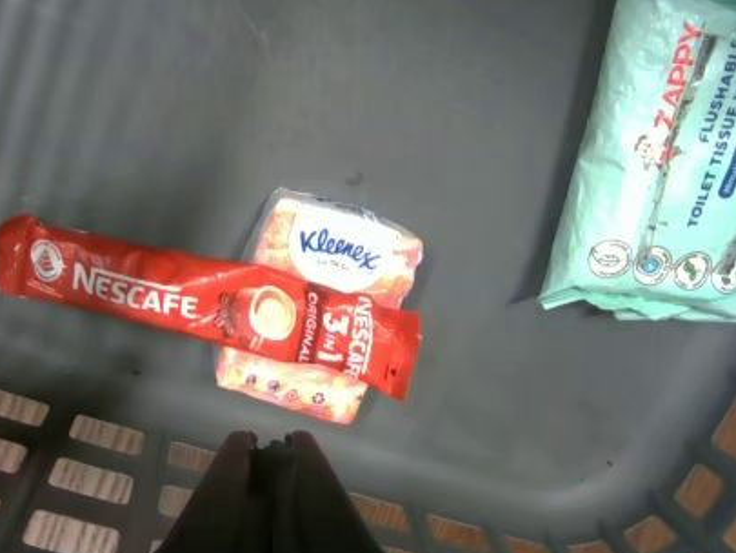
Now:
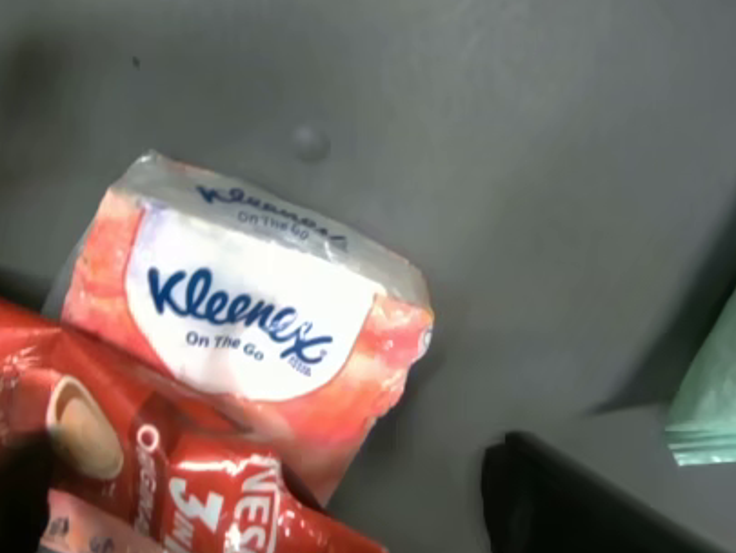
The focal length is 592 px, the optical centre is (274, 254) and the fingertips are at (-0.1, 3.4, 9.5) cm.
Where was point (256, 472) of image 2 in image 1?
[361, 304]
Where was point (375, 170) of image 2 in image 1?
[384, 185]
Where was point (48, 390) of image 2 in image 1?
[251, 297]
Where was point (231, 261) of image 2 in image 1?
[334, 225]
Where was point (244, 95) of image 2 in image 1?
[322, 156]
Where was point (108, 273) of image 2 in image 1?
[280, 237]
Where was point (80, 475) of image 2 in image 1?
[270, 340]
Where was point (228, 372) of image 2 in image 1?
[335, 278]
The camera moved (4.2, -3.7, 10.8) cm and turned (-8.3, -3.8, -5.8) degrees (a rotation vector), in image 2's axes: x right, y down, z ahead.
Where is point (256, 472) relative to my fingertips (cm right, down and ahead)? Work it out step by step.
Same point in image 1: (361, 304)
Lens distortion: small
With the camera's turn undone = (361, 304) rotated by (8.3, 3.8, 5.8) degrees = (400, 229)
Disparity in y = 229 - 472 = -243 px
Pixels from centre = 229 - 254 = -25 px
Depth = (focal length × move down - pixels from centre × move ahead) / disparity = (592 × (-3.7) - (-25) × 10.8) / (-243) = (-2190.4 - (-270)) / (-243) = -1920.4 / (-243) = 7.9 cm
Right of the camera = (x - centre x) × depth / focal length = (256 - 274) × 7.9 / 592 = -0.2 cm
Down from the camera = (y - centre y) × depth / focal length = (472 - 254) × 7.9 / 592 = 2.9 cm
Offset = (right, down, depth) - fingertips = (-0.2, 2.9, 7.9) - (-0.1, 3.4, 9.5) = (-0.1, -0.5, -1.6) cm
Between the fingers? maybe
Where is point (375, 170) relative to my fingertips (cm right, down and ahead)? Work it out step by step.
Same point in image 1: (384, 185)
Lens distortion: small
With the camera's turn undone = (384, 185) rotated by (8.3, 3.8, 5.8) degrees = (440, 108)
Disparity in x = 440 - 375 = 65 px
Pixels from centre = 440 - 274 = 166 px
Depth = (focal length × move right - pixels from centre × move ahead) / disparity = (592 × 4.2 - 166 × 10.8) / 65 = (2486.4 - 1792.8) / 65 = 693.6 / 65 = 10.7 cm
Right of the camera = (x - centre x) × depth / focal length = (375 - 274) × 10.7 / 592 = 1.8 cm
Down from the camera = (y - centre y) × depth / focal length = (170 - 254) × 10.7 / 592 = -1.5 cm
Offset = (right, down, depth) - fingertips = (1.8, -1.5, 10.7) - (-0.1, 3.4, 9.5) = (1.9, -4.9, 1.2) cm
Between the fingers? no
